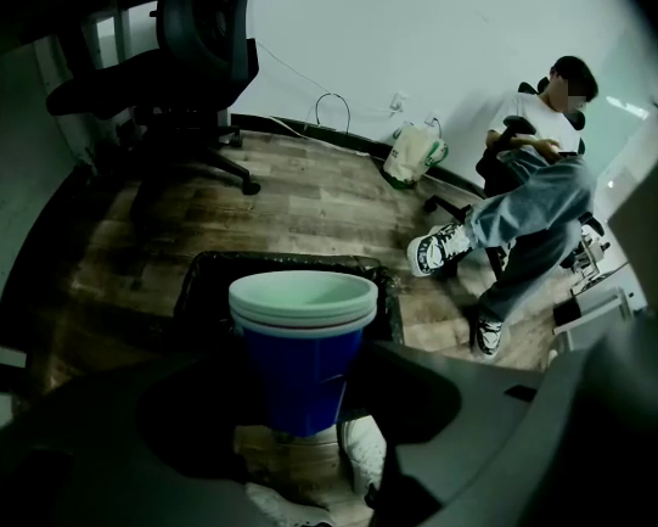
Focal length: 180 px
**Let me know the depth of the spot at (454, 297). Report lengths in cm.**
Roughly 73 centimeters.

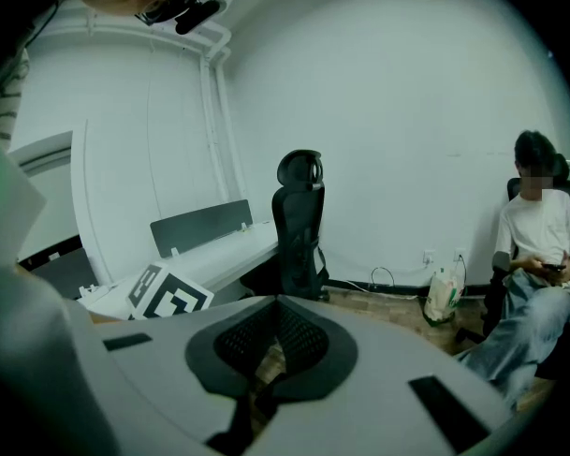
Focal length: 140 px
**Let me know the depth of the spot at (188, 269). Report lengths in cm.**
Roughly 54 centimeters.

